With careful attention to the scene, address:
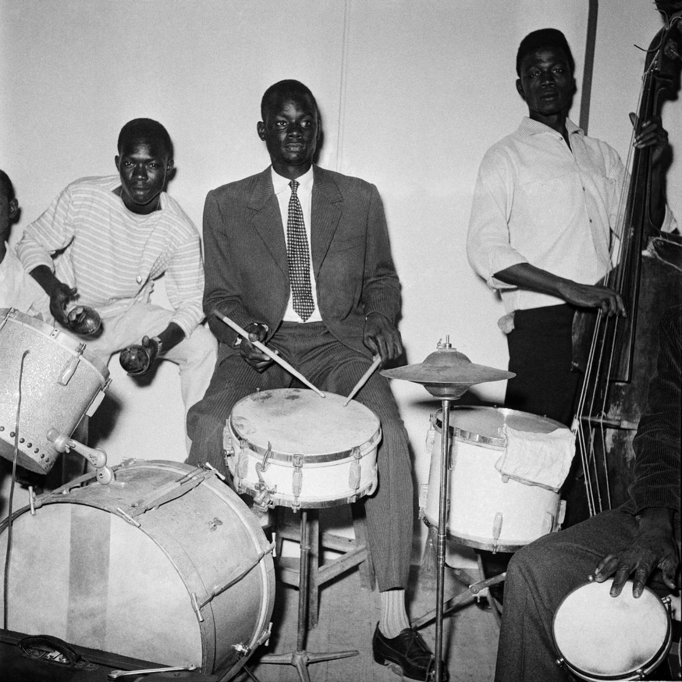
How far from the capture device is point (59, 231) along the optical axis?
3.81 metres

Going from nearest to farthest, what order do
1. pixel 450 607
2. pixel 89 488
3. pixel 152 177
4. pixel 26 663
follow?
pixel 26 663, pixel 89 488, pixel 450 607, pixel 152 177

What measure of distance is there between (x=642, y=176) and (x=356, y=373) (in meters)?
1.48

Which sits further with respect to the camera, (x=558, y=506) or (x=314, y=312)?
(x=314, y=312)

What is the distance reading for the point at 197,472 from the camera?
8.82ft

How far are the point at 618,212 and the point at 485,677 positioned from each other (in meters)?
2.15

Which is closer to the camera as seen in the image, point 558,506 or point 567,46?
point 558,506

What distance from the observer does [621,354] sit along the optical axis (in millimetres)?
3031

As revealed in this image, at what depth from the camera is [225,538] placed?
251cm

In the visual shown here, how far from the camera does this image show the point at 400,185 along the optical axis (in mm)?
3916

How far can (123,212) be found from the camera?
3783 millimetres

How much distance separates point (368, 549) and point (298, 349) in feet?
3.19

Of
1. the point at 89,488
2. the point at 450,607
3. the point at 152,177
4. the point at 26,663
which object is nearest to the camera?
the point at 26,663

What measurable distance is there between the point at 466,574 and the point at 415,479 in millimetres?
535

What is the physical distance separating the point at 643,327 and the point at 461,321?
1.14m

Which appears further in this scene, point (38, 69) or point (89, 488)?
point (38, 69)

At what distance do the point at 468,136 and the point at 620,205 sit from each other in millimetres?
821

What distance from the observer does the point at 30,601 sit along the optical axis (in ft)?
8.06

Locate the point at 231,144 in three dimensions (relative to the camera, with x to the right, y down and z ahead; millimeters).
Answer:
(-551, -987, 3898)

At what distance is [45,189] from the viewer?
3920mm

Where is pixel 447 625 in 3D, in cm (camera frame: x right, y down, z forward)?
(46, 124, 338)

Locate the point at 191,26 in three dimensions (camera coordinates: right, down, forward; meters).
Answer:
(-0.74, -1.56, 3.83)

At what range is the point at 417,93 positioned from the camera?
3.86 m
